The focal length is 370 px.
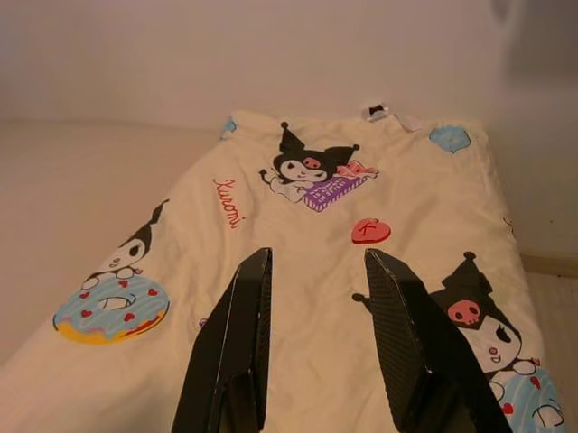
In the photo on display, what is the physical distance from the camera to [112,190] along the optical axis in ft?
2.811

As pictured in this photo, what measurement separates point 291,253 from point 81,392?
351 millimetres

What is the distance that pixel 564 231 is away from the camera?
3.025ft

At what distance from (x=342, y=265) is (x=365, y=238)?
70 millimetres

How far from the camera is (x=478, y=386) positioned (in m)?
0.065

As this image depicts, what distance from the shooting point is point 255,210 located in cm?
70.6

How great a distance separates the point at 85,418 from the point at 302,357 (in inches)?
10.50

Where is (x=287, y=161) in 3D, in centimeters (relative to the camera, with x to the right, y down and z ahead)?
(-0.8, -11.3, 83.6)

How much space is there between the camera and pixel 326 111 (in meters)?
0.920

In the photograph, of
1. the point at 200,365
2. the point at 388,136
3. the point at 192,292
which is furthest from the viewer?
the point at 388,136

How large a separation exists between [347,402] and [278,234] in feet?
1.011

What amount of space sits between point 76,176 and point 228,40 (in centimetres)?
51.2

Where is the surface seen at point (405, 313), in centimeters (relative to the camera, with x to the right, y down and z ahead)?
(2.5, 2.2, 8.0)

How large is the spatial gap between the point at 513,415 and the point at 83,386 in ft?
1.623

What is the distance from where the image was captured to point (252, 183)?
77.3 cm

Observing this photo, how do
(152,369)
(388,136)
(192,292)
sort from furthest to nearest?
(388,136), (192,292), (152,369)

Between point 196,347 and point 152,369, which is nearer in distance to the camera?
point 196,347

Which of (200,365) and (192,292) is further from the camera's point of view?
(192,292)

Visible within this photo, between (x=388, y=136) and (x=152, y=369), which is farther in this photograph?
(x=388, y=136)

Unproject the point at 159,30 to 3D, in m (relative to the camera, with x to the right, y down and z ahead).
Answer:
(-0.333, -0.458, 0.920)

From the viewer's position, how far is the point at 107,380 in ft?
1.501

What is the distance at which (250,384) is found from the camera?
0.068 metres

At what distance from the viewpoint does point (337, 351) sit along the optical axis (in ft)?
1.586
